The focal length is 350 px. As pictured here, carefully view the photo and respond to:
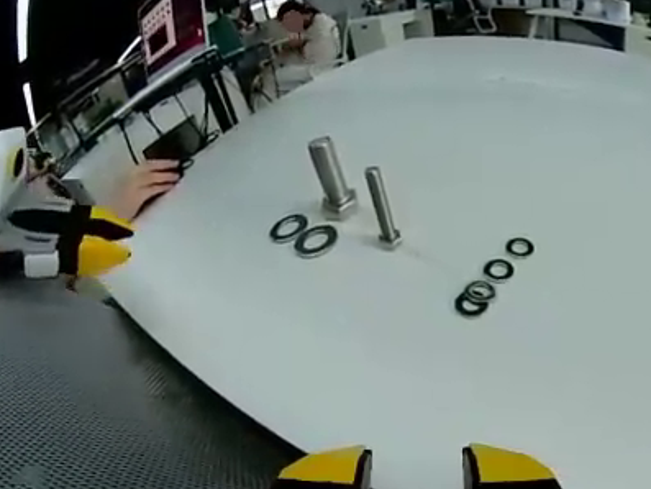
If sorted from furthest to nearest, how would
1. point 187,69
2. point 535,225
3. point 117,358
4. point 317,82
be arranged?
point 317,82, point 187,69, point 117,358, point 535,225

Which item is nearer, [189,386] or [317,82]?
[189,386]

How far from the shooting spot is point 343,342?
19.7cm

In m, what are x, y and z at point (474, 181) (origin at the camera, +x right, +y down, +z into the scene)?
(0.126, -0.058, 0.277)

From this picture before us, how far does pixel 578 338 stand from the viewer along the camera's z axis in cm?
14.3

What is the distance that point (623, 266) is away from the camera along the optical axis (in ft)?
0.533

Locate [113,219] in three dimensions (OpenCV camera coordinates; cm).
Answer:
(-20.3, -3.1, 28.5)

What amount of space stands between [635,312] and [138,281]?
0.446m

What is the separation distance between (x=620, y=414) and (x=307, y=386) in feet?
0.551

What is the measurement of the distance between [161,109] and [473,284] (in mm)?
2818

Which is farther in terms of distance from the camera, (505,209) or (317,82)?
(317,82)

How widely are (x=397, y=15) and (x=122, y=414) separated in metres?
4.048

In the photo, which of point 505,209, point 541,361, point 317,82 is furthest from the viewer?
point 317,82

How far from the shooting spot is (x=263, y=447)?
0.168 m

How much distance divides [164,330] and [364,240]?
7.23 inches

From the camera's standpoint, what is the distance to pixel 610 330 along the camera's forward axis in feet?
0.449

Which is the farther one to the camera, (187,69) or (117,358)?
(187,69)

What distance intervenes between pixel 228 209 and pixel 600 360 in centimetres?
37.4

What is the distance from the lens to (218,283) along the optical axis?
286 millimetres

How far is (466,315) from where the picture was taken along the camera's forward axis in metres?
0.180

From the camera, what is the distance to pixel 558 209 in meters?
0.221

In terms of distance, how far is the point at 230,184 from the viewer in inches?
17.51

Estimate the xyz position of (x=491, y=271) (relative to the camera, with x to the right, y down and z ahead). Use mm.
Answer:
(103, 15, 198)
